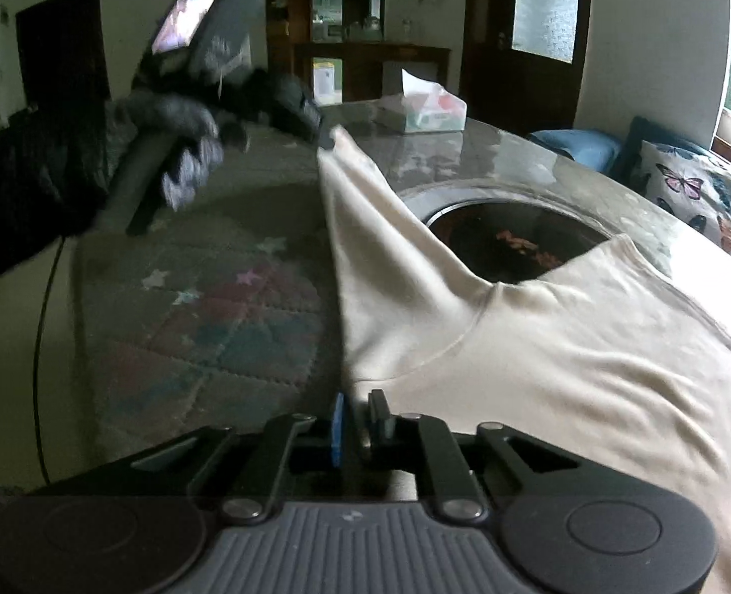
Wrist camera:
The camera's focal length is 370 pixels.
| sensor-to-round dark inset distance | 0.328 meters |
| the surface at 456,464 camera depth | 0.071 meters |
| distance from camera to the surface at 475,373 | 0.170 meters |
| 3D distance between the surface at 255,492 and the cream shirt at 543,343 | 0.184 meters |
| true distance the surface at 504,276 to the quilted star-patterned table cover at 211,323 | 0.211 meters |
